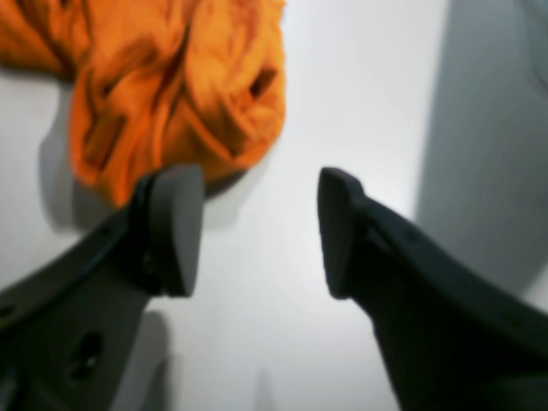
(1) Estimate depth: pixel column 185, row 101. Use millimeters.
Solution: 184 millimeters.
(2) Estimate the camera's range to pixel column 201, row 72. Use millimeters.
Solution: 185 millimeters.
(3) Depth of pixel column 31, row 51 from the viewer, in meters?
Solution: 0.203 meters.
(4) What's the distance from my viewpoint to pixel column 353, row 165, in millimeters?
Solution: 256 millimeters.
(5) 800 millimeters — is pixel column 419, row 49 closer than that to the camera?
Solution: Yes.
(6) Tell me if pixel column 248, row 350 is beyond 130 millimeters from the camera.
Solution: Yes.
